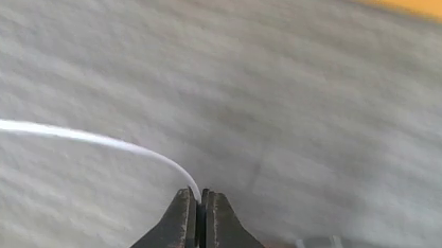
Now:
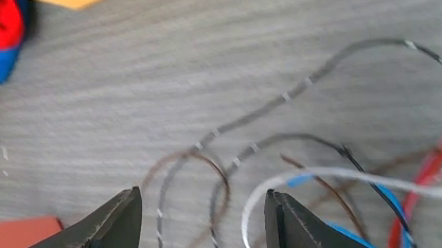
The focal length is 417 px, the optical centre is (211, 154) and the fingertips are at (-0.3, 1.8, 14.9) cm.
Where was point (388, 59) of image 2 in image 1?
out of view
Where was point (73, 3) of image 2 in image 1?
out of view
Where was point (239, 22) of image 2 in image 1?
[409, 135]
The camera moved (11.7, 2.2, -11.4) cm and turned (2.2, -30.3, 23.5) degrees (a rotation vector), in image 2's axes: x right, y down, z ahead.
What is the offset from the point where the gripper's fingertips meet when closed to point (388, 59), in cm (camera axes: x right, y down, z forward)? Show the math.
Same point in image 1: out of view, so can't triangulate
Depth by eye ~ 16.8 cm
Right of the camera = (x - centre x) * depth / focal length = (388 - 211) * 16.8 / 417 = 7.1 cm
Down from the camera = (y - centre y) * depth / focal length = (59 - 154) * 16.8 / 417 = -3.8 cm
From the fingertips = (right, down, depth) - fingertips = (7.1, -3.8, 16.8) - (-0.3, 1.8, 14.9) = (7.4, -5.6, 1.9) cm
Between the fingers? no
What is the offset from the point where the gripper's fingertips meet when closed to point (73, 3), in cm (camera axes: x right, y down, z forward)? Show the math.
Same point in image 1: out of view, so can't triangulate
Depth by eye ~ 28.0 cm
Right of the camera = (x - centre x) * depth / focal length = (73 - 211) * 28.0 / 417 = -9.3 cm
Down from the camera = (y - centre y) * depth / focal length = (3 - 154) * 28.0 / 417 = -10.1 cm
From the fingertips = (right, down, depth) - fingertips = (-9.3, -10.1, 28.0) - (-0.3, 1.8, 14.9) = (-9.0, -11.9, 13.1) cm
Between the fingers? no
